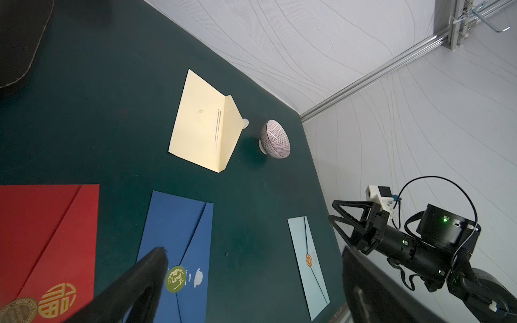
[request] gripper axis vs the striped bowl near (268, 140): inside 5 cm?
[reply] no
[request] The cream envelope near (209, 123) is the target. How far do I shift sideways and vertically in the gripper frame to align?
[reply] left 11 cm, down 4 cm
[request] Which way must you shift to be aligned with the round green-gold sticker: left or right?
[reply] left
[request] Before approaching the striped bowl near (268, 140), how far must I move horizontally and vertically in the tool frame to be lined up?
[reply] right 3 cm, down 9 cm
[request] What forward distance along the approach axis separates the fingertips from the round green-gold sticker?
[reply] 9 cm
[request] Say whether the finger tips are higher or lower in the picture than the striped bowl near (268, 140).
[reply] lower
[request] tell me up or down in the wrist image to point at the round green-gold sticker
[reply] down
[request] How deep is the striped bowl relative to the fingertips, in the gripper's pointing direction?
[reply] 38 cm
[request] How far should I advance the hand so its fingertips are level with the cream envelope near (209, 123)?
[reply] 34 cm
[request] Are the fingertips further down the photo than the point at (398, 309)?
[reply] no
